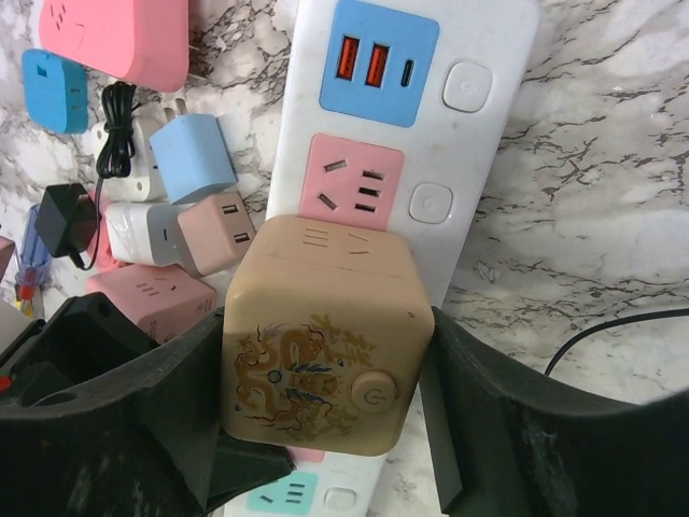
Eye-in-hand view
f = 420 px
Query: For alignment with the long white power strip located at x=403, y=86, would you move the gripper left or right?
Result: Right, no doubt.
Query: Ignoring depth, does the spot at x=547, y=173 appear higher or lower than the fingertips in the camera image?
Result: The spot at x=547, y=173 is higher in the camera image.
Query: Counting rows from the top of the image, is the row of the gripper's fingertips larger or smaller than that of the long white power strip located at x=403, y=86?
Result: The row number is larger for the gripper's fingertips.
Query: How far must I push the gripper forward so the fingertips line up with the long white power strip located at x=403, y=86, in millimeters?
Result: Approx. 53 millimeters.
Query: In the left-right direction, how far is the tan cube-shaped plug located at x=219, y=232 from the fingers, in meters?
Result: About 0.067 meters to the left.
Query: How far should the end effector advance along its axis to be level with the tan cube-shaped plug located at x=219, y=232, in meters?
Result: Estimated 0.086 meters.
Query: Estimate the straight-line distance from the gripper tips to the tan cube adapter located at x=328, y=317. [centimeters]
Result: My estimate: 4.3 centimeters.
